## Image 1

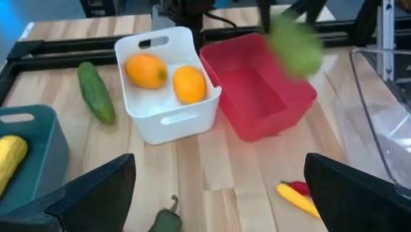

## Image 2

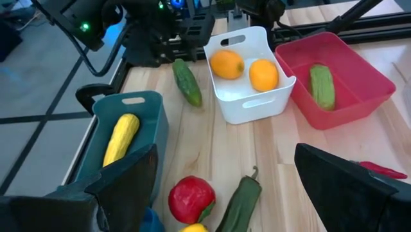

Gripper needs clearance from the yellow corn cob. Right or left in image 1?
right
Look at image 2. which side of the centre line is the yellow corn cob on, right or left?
left
